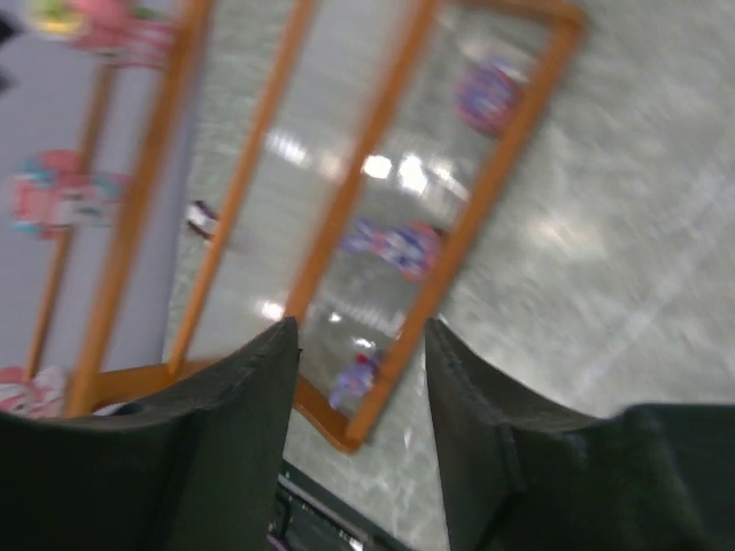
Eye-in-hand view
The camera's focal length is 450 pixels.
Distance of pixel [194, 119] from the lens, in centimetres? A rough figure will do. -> About 75 cm
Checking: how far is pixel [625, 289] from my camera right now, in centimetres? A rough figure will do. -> About 38 cm
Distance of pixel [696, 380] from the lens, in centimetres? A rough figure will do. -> About 35 cm
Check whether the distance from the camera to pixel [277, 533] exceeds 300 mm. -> Yes
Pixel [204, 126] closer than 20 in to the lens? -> No
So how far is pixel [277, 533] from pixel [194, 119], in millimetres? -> About 649 mm
